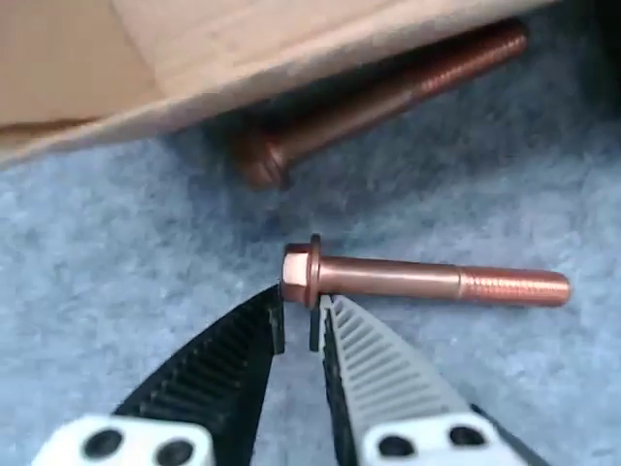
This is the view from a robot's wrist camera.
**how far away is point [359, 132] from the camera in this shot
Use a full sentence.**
In this image, the depth of point [359, 132] is roughly 0.109 m.

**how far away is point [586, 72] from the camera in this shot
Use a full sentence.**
In this image, the depth of point [586, 72] is roughly 0.107 m.

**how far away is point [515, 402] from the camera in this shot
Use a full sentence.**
In this image, the depth of point [515, 402] is roughly 0.132 m.

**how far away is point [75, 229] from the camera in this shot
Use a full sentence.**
In this image, the depth of point [75, 229] is roughly 0.120 m.

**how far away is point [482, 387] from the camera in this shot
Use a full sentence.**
In this image, the depth of point [482, 387] is roughly 0.132 m.

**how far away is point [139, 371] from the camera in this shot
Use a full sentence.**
In this image, the depth of point [139, 371] is roughly 0.133 m.

